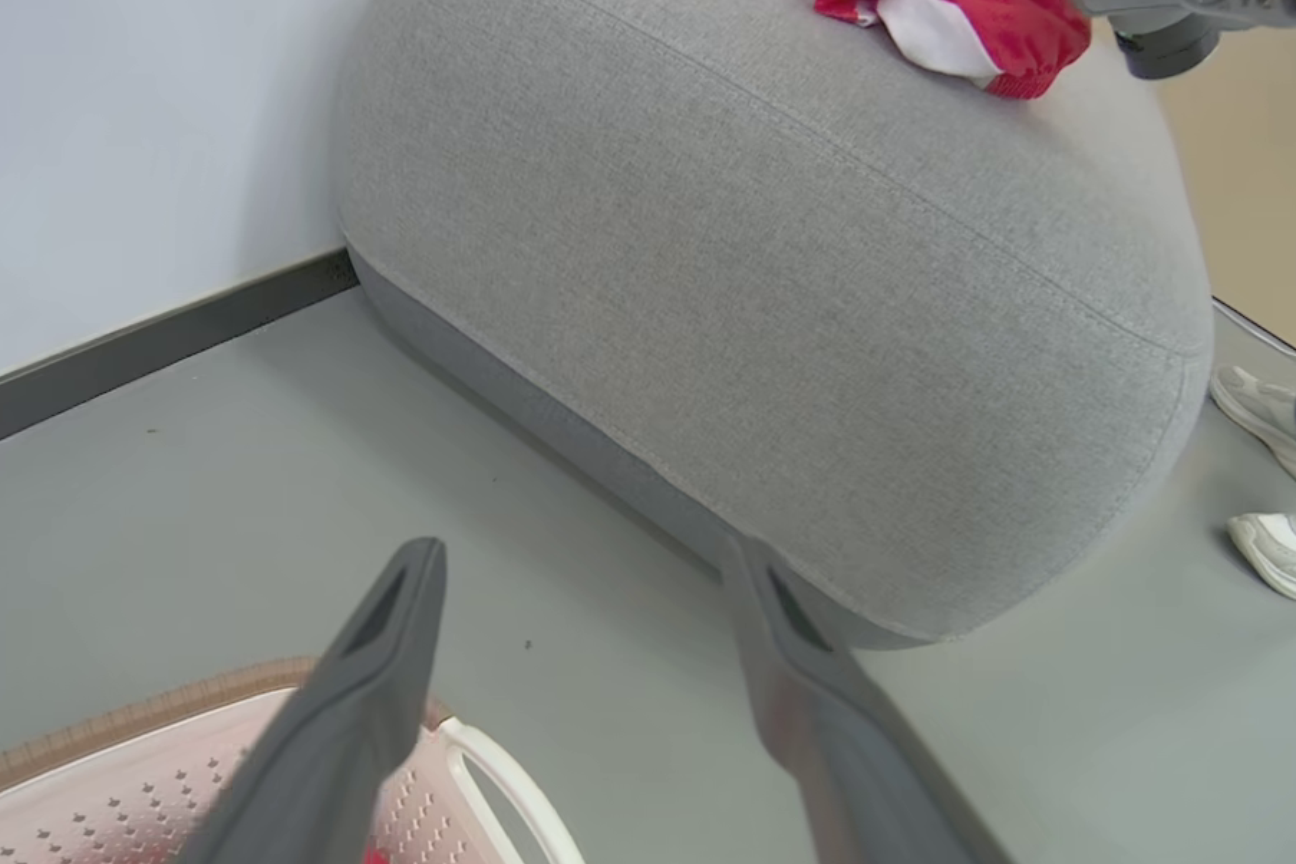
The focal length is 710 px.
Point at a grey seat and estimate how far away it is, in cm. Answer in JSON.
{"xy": [807, 276], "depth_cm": 35.5}
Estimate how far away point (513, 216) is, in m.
0.42
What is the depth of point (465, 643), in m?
0.47
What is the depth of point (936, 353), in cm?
34.3
